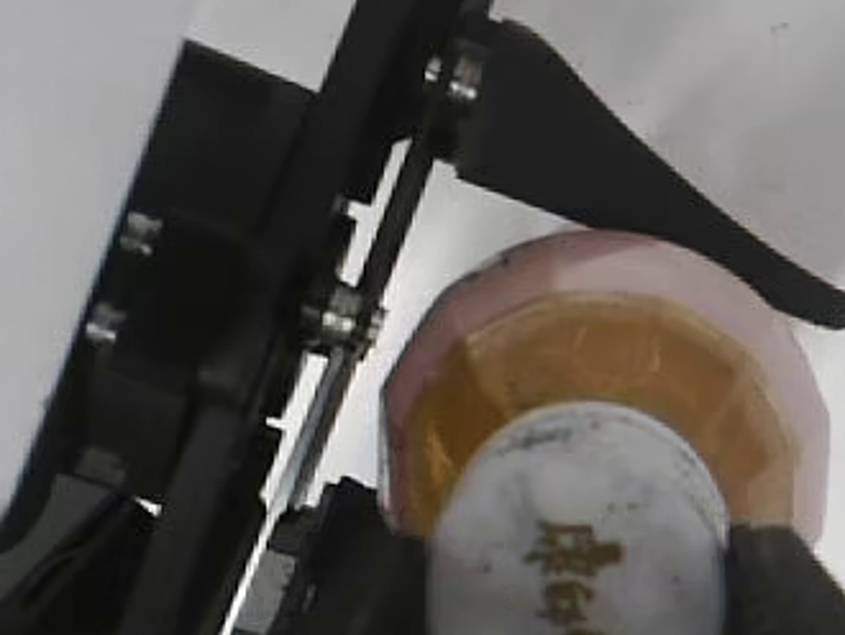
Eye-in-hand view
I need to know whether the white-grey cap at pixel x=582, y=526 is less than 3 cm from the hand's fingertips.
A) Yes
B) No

A

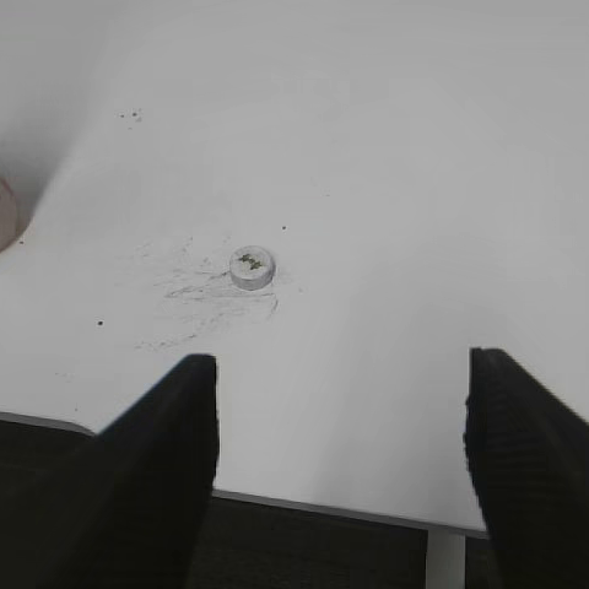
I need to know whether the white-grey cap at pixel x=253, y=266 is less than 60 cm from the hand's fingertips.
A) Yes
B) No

A

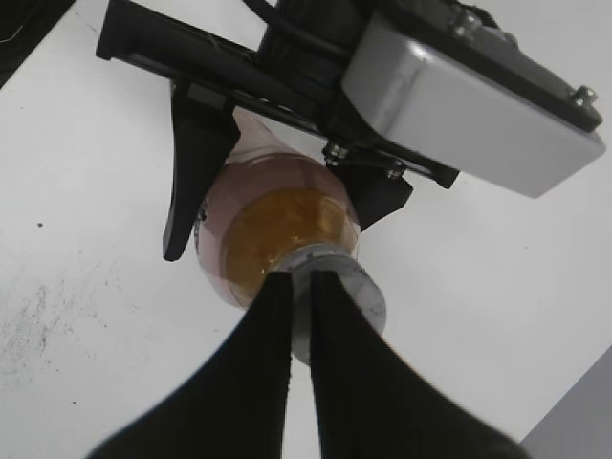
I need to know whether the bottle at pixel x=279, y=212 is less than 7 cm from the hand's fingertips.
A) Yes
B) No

A

